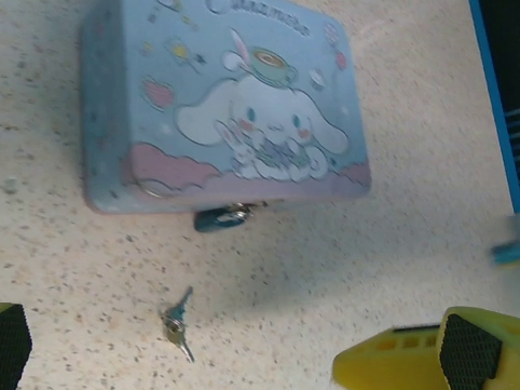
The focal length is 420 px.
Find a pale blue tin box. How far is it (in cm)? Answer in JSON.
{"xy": [220, 102], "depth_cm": 22.0}
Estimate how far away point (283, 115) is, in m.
0.246
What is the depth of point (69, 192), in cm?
23.9
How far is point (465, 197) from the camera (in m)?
0.516
